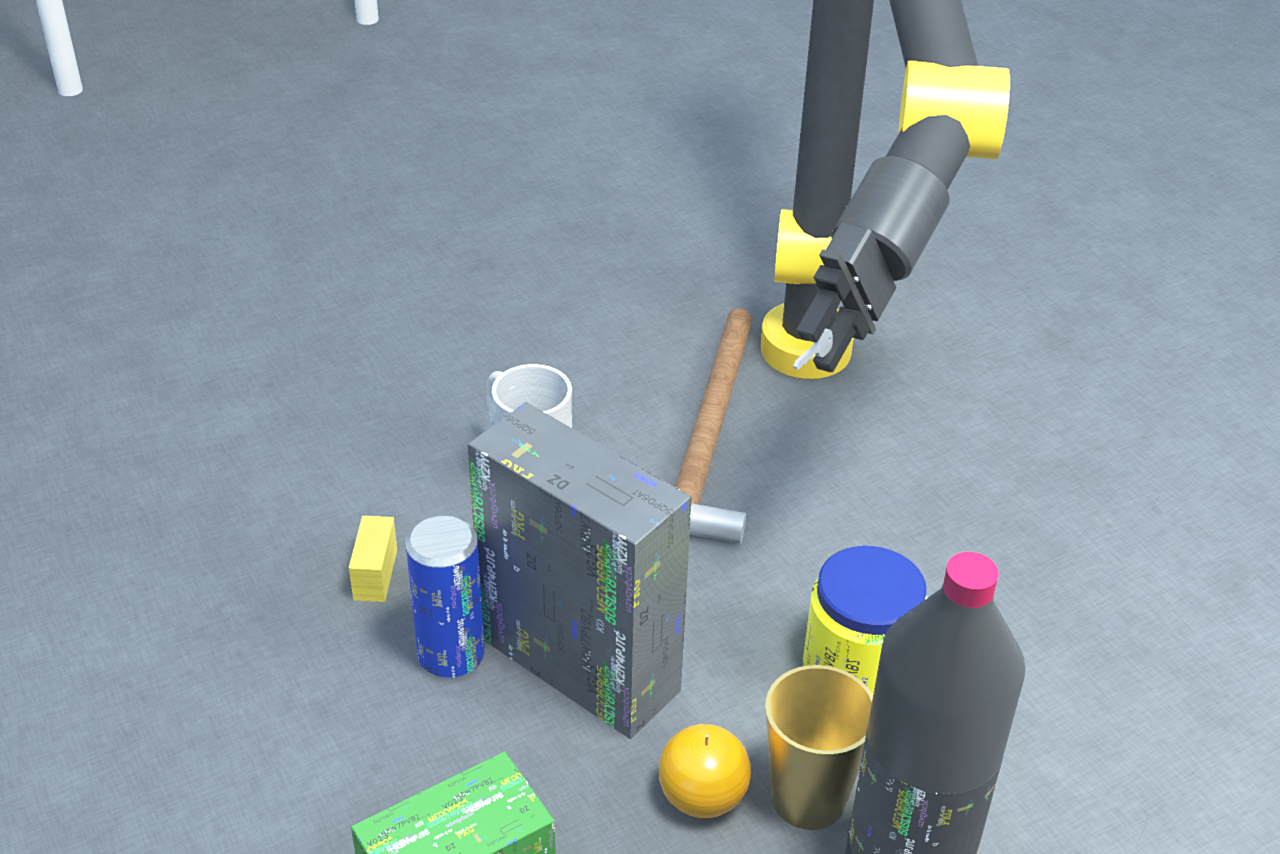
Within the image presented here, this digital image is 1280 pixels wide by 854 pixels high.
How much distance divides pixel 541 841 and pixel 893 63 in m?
1.245

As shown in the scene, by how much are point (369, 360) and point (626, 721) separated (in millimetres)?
514

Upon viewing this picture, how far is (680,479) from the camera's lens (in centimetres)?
142.4

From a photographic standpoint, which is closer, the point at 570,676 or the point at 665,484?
the point at 665,484

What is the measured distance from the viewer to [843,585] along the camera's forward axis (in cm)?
122.7

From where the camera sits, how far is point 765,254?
171.9 centimetres

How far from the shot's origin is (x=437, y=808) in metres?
1.096

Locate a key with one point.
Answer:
(818,349)

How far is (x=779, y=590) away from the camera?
1359 millimetres

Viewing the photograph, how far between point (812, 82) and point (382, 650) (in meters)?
0.607

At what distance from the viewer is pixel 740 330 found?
1.582m

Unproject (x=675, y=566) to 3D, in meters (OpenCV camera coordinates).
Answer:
(0.025, 0.100, 1.166)

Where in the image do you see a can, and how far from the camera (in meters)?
(446, 596), 1.215 meters

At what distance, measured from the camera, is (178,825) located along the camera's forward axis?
3.856 ft

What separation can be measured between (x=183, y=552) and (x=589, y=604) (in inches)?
15.88

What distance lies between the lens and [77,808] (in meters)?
1.184

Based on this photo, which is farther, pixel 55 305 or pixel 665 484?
pixel 55 305

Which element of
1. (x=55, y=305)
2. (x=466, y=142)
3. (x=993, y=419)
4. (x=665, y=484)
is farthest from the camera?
(x=466, y=142)

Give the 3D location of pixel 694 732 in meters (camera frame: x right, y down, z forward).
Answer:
(0.039, 0.219, 1.173)
